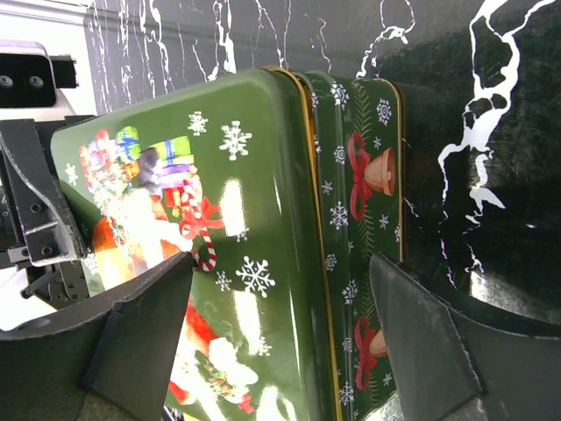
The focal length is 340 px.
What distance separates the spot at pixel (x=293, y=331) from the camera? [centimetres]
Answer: The spot at pixel (x=293, y=331) sits about 12.7 centimeters away.
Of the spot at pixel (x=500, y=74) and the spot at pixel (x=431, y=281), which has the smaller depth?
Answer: The spot at pixel (x=431, y=281).
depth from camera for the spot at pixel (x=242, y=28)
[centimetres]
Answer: Roughly 24.6 centimeters.
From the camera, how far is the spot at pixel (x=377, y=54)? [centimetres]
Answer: I'd say 16.4 centimeters.
